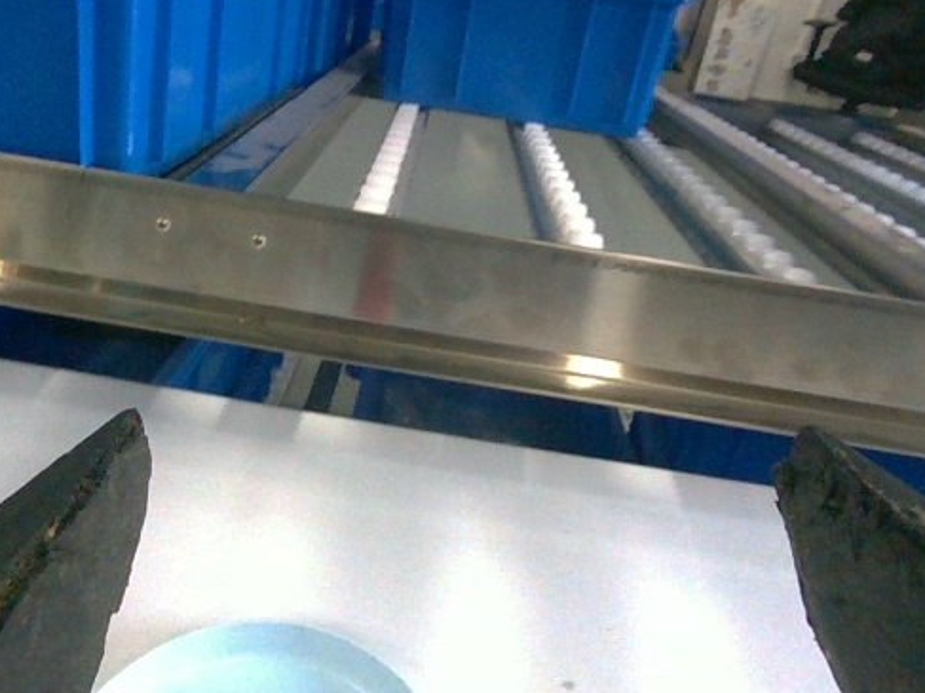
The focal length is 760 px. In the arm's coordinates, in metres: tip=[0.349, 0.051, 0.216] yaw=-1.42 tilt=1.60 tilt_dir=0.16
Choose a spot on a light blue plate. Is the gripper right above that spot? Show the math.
Light blue plate: pixel (280, 665)
Where the gripper would land: below the image
Gap right in the image ≈ -0.038 m
Gap up in the image ≈ 0.157 m
Image right, in the arm's axes = (cos(yaw), sin(yaw)) = (cos(-1.42), sin(-1.42)) = (0.150, -0.989)
Image up, in the arm's axes = (-sin(yaw), cos(yaw)) = (0.989, 0.150)
Move = gap right × image right + gap up × image up = -0.038 × (0.150, -0.989) + 0.157 × (0.989, 0.150) = (0.150, 0.061) m
New position = tip + move = (0.349, 0.051) + (0.150, 0.061) = (0.499, 0.112) m
Length of the move = √(0.150² + 0.061²) = 0.162 m
Lined up (within 0.02 m)? 0.162 ≥ 0.02, so no
